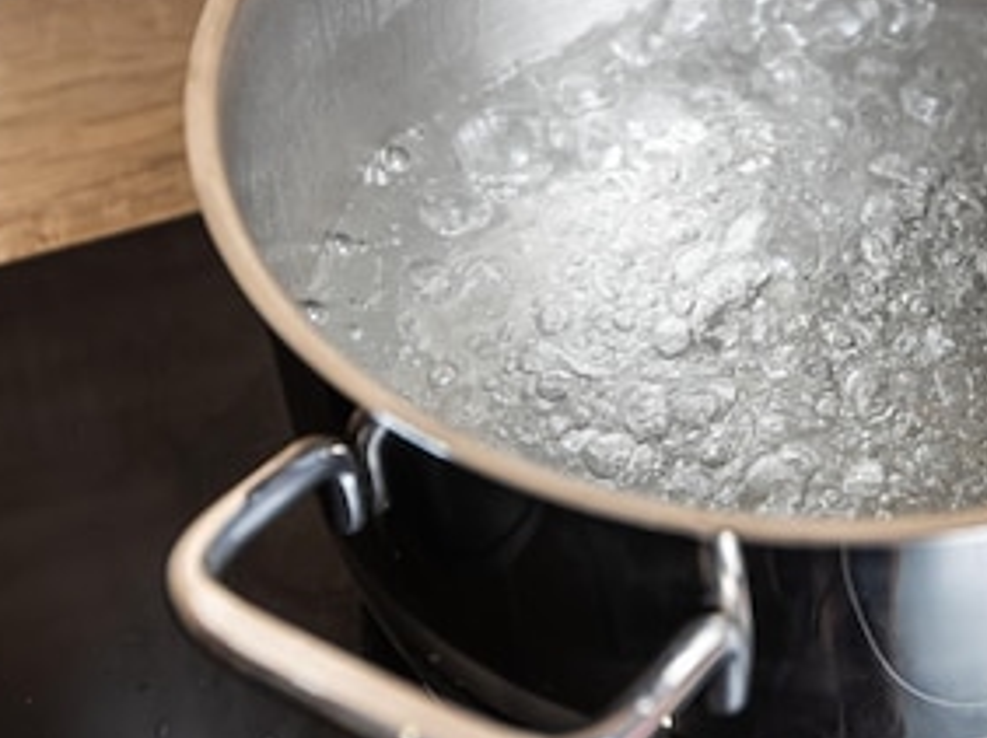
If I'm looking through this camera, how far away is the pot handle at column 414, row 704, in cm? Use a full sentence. Judging by eye, the pot handle at column 414, row 704 is 64.8cm from the camera.
